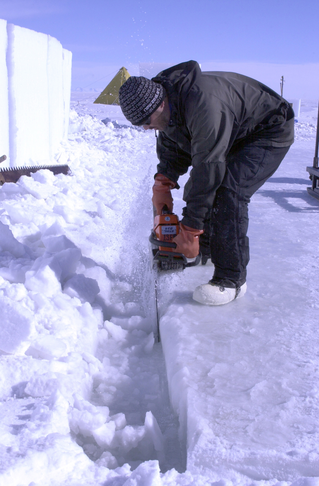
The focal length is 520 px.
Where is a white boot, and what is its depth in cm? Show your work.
Position in the image: (217, 294)
Opposite edges: (192, 295), (245, 292)
Size in the image = √((245 − 192)² + (295 − 292)²) = 53 px
Actual size ≈ 28.4 cm
Depth = focal length × actual size / size in the image = 520 × 28.4 / 53 = 278.6 cm
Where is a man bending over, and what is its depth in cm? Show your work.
Position in the image: (216, 156)
Opposite edges: (196, 62), (231, 299)
Size in the image = √((231 − 196)² + (299 − 62)²) = 240 px
Actual size ≈ 126.1 cm
Depth = focal length × actual size / size in the image = 520 × 126.1 / 240 = 273.2 cm
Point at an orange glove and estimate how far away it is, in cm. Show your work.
Position in the image: (162, 193)
Opposite edges: (161, 213), (163, 175)
Size in the image = √((163 − 161)² + (213 − 175)²) = 38 px
Actual size ≈ 22.9 cm
Depth = focal length × actual size / size in the image = 520 × 22.9 / 38 = 313.4 cm
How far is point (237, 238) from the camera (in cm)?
279.5
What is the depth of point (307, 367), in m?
2.301
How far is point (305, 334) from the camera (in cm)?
253.2
